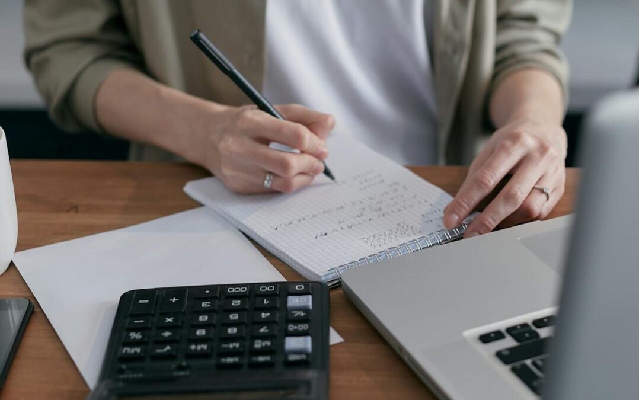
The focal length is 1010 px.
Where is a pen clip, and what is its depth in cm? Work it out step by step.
Pixel: (211, 51)
Opposite edges: (193, 31), (230, 72)
Span in pixels = √((230 − 193)² + (72 − 31)²) = 55 px
Actual span ≈ 4.4 cm
Depth = focal length × actual span ÷ span in pixels = 1010 × 4.4 ÷ 55 = 80.8 cm
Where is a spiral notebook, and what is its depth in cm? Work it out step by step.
Pixel: (340, 213)
Opposite edges: (187, 193), (467, 221)
Span in pixels = √((467 − 187)² + (221 − 193)²) = 281 px
Actual span ≈ 21.9 cm
Depth = focal length × actual span ÷ span in pixels = 1010 × 21.9 ÷ 281 = 78.7 cm
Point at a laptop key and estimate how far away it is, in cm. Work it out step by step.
Pixel: (523, 351)
Opposite edges: (498, 358), (548, 344)
Span in pixels = √((548 − 498)² + (358 − 344)²) = 52 px
Actual span ≈ 3.0 cm
Depth = focal length × actual span ÷ span in pixels = 1010 × 3.0 ÷ 52 = 58.3 cm
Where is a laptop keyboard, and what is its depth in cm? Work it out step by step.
Pixel: (524, 351)
Opposite edges: (516, 325), (538, 393)
Span in pixels = √((538 − 516)² + (393 − 325)²) = 71 px
Actual span ≈ 4.3 cm
Depth = focal length × actual span ÷ span in pixels = 1010 × 4.3 ÷ 71 = 61.2 cm
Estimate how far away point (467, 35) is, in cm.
103.1
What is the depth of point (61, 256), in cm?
74.0
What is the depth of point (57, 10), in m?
1.008
